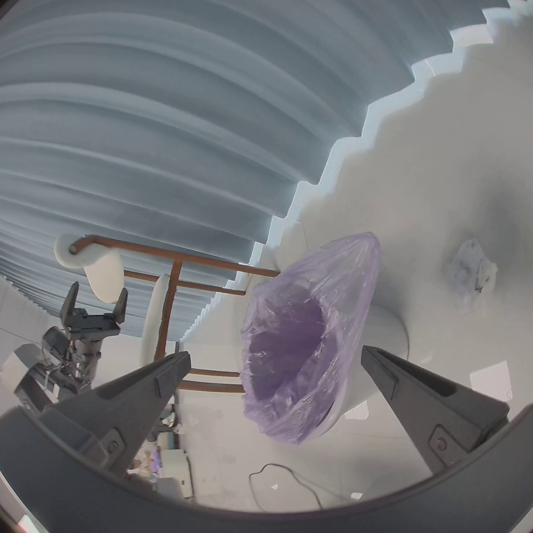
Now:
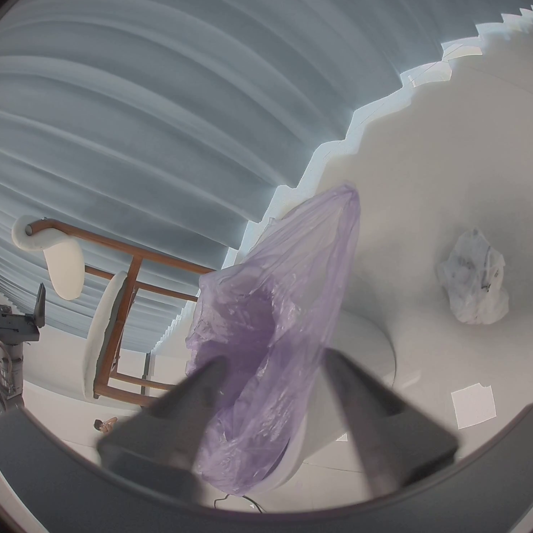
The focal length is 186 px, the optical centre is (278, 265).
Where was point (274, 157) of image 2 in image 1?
[295, 159]
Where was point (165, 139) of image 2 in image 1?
[189, 150]
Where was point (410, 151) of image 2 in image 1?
[423, 152]
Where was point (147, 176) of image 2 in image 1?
[174, 184]
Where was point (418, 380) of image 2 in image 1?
[431, 359]
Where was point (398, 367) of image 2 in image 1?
[411, 348]
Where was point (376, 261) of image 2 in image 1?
[393, 257]
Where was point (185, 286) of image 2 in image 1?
[214, 279]
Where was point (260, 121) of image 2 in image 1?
[278, 125]
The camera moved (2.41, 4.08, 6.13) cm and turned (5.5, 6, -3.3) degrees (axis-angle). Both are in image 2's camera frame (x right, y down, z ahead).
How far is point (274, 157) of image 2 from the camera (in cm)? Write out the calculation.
In image 1: (295, 159)
Lens distortion: too large to triangulate
Depth by eye: about 50.4 cm
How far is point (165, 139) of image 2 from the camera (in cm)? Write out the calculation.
In image 1: (189, 150)
Lens distortion: too large to triangulate
Depth by eye: about 43.7 cm
